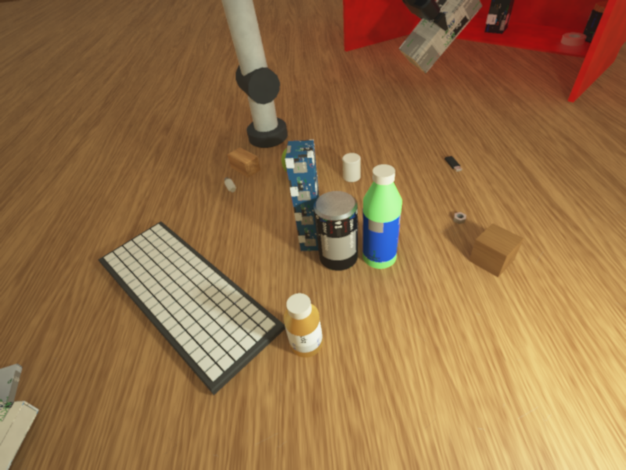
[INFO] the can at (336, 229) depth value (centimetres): 54.3
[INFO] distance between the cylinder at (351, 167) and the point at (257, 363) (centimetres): 42.8
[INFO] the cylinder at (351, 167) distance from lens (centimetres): 75.5
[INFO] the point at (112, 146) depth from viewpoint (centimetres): 98.5
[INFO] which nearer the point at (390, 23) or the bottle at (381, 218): bottle at (381, 218)
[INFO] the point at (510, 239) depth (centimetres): 56.4
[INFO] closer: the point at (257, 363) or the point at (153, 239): point at (257, 363)
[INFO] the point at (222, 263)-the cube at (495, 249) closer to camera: cube at (495, 249)
